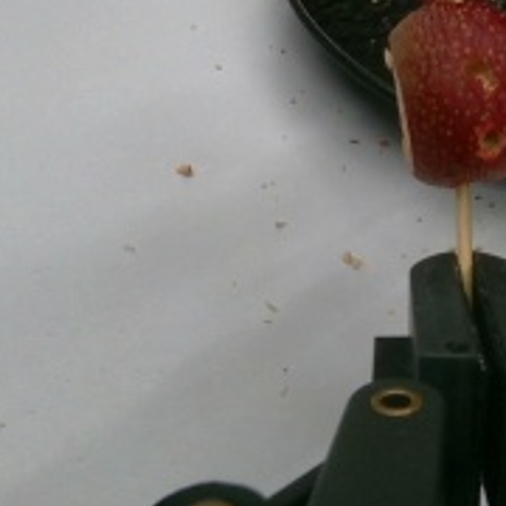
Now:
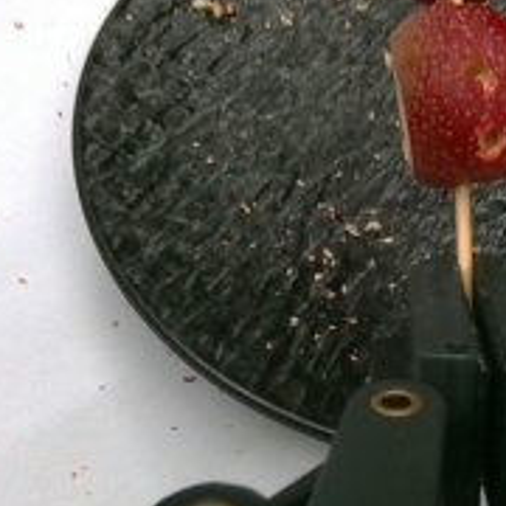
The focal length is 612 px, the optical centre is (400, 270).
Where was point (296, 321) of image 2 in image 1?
hidden
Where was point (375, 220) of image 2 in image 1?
hidden
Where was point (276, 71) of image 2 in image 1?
out of view
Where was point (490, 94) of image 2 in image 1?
moved
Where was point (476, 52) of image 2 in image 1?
moved
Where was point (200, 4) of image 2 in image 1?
out of view
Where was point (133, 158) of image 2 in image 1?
out of view
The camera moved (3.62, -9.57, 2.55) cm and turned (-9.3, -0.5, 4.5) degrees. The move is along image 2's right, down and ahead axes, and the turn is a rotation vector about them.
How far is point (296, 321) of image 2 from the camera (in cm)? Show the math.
Match in image 1: hidden, so can't triangulate
Estimated depth ≈ 14.5 cm
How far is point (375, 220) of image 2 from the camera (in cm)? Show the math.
Match in image 1: hidden, so can't triangulate
Estimated depth ≈ 16.8 cm
